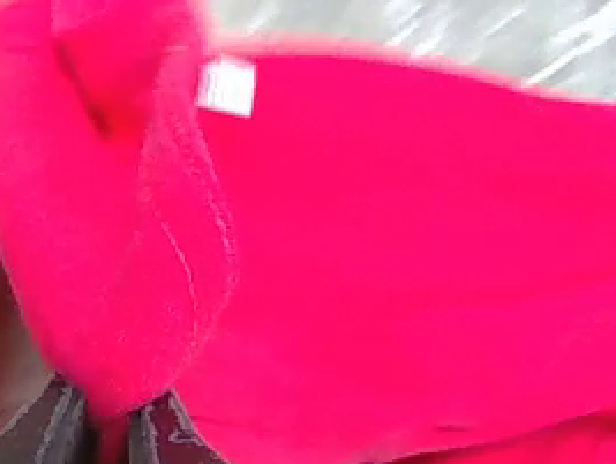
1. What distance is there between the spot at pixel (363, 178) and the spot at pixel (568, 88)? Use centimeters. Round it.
24
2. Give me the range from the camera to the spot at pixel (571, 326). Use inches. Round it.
14
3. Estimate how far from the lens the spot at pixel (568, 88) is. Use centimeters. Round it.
51
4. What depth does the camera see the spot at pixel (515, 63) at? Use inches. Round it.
19
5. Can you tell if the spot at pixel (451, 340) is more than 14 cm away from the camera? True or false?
True.
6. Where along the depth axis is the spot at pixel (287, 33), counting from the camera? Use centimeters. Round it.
42
